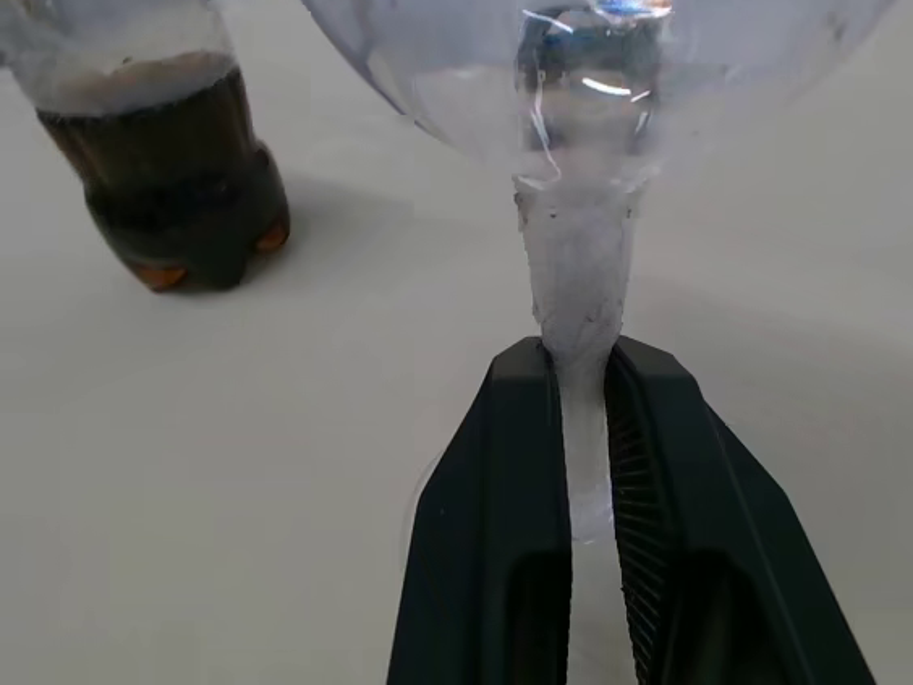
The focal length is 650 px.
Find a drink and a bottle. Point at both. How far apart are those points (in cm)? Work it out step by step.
Drink: pixel (185, 191), depth: about 20.3 cm
Bottle: pixel (117, 49), depth: about 18.4 cm
Gap across the image: about 4.0 cm
Depth gap = 20.3 - 18.4 = 1.9 cm
Total distance = sqrt(gap across the image^2 + depth gap^2) = sqrt(4.0^2 + 1.9^2) = 4.4 cm
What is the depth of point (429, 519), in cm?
6.3
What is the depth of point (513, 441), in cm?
6.8
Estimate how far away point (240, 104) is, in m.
0.210
